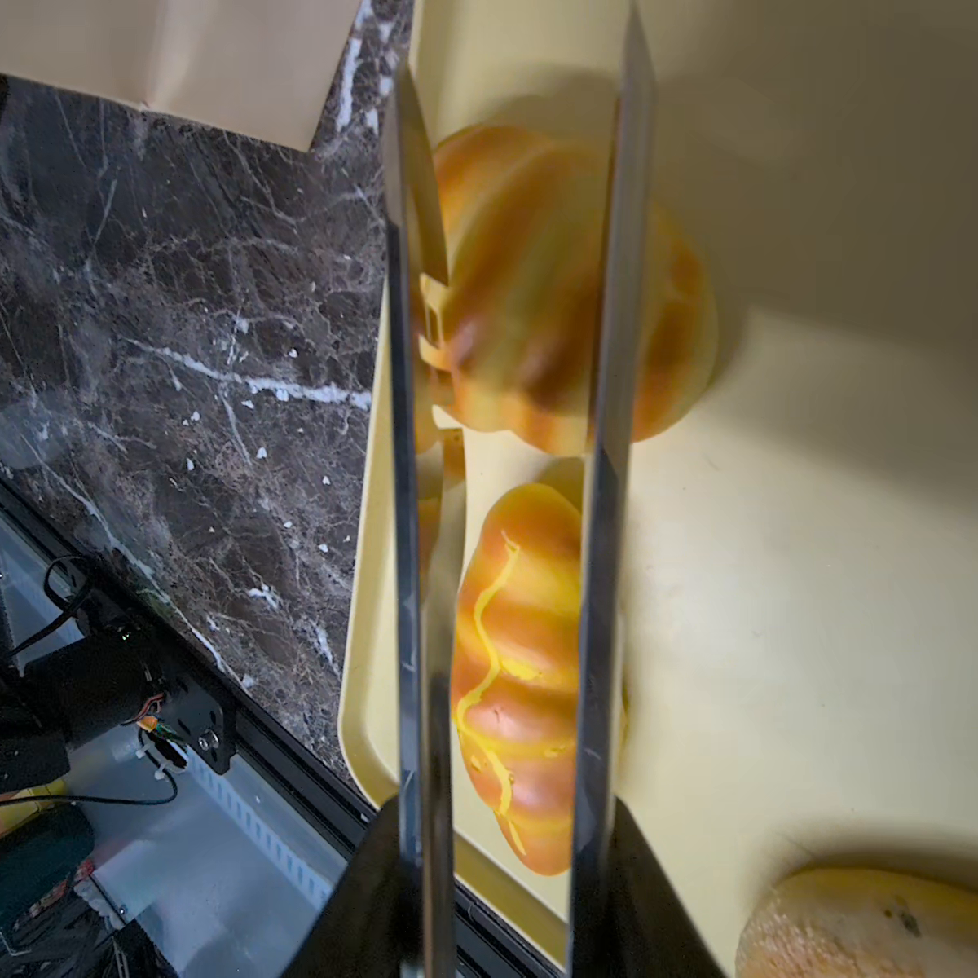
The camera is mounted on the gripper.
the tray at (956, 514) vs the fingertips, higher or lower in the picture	higher
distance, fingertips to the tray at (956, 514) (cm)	12
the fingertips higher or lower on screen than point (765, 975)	higher
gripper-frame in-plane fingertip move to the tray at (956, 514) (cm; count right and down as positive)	(10, -3)
